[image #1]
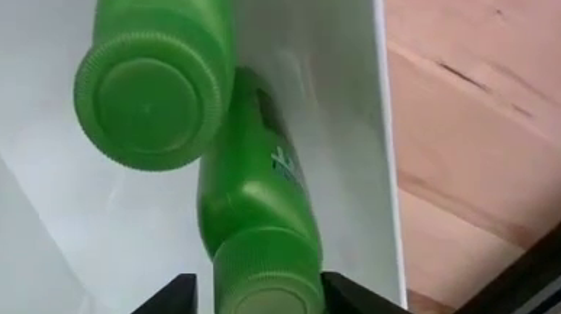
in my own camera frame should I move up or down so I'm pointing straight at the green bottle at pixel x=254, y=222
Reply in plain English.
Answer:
It's up.
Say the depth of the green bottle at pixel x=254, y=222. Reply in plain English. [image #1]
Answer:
Somewhere near 3.8 inches.
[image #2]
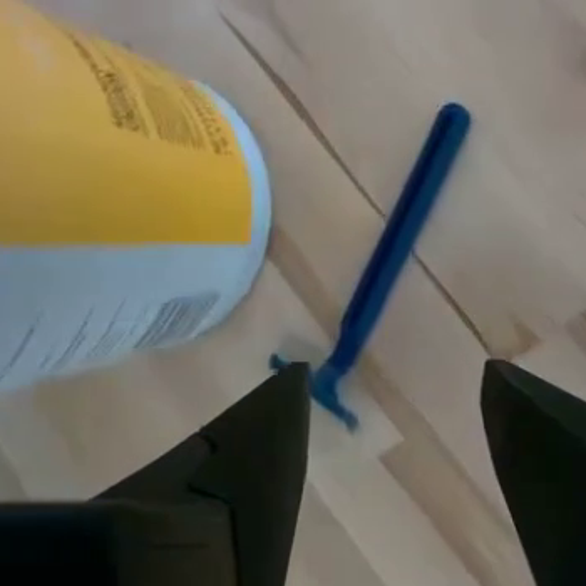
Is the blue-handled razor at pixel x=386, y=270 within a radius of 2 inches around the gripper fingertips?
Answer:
no
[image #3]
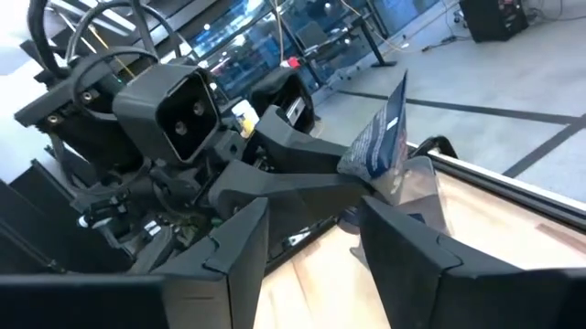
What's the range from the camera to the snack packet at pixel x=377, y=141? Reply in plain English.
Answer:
I'd estimate 5.1 inches.
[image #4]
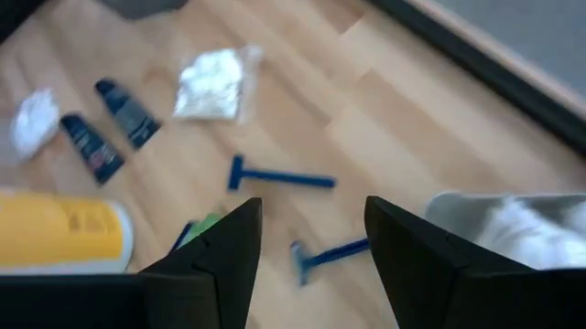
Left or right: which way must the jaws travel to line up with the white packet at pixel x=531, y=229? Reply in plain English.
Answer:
Going by the photo, right.
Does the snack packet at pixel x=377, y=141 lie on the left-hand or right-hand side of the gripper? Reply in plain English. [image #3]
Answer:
I'm going with right.
